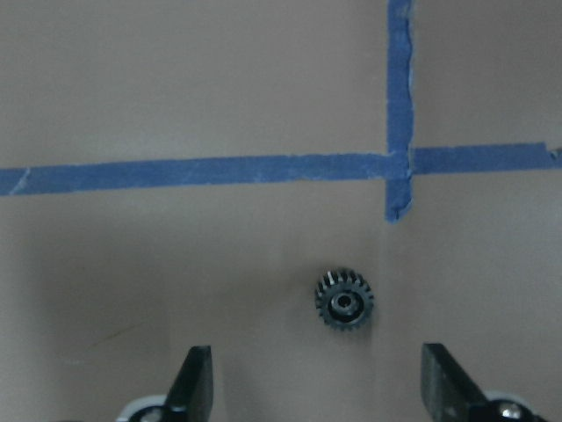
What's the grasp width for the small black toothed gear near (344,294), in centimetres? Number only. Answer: 2.3
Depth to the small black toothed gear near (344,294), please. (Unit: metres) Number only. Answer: 0.155
